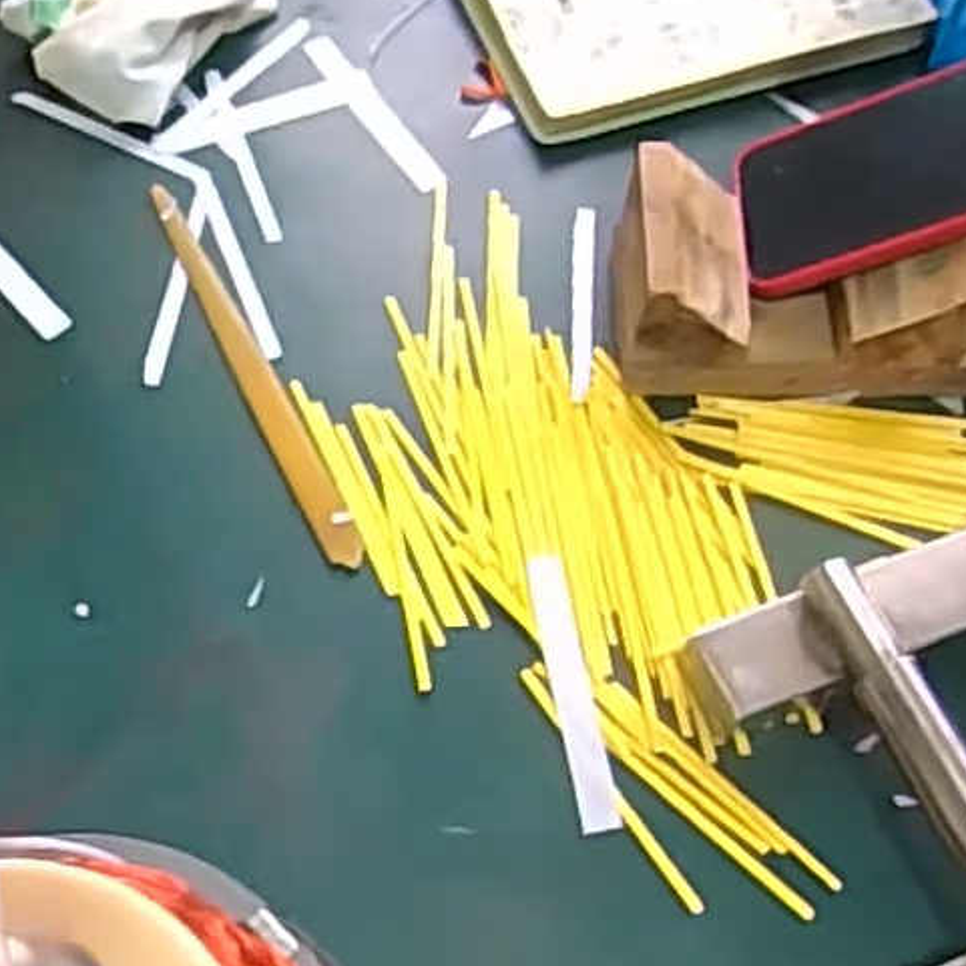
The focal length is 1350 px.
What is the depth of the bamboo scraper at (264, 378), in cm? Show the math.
Opposite edges: (156, 184), (355, 570)
Real size ≈ 18.9 cm
Size in pixels = √((355 - 156)² + (570 - 184)²) = 434 px
Depth = focal length × real size / size in pixels = 1350 × 18.9 / 434 = 58.8 cm
